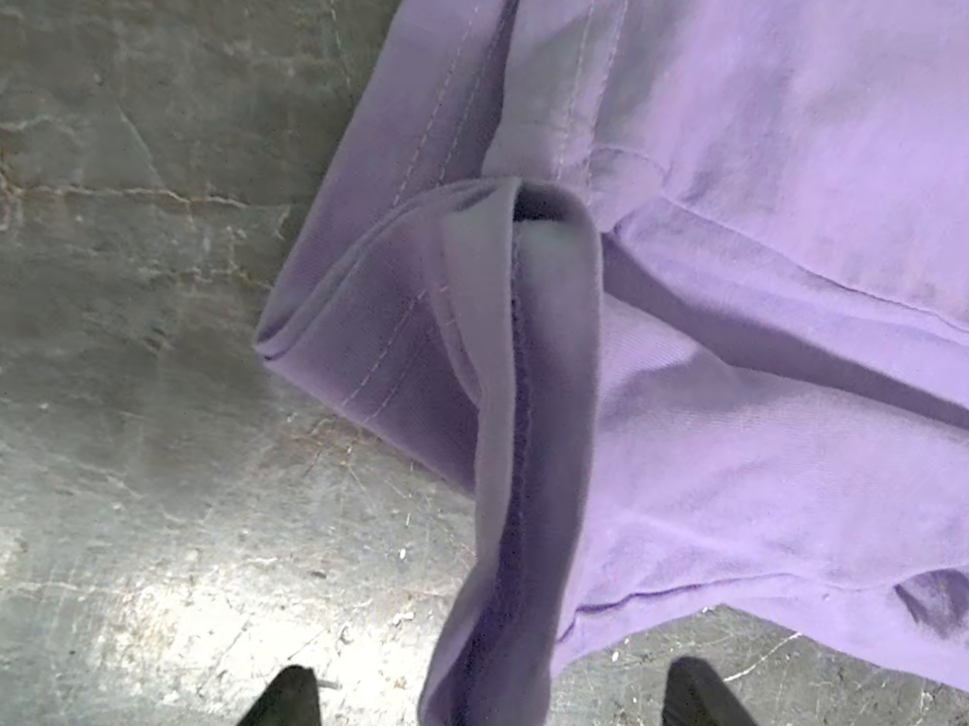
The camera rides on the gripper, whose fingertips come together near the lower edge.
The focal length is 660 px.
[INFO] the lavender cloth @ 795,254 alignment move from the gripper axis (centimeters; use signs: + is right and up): (7, 3)
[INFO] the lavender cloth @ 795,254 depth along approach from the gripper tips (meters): 0.09
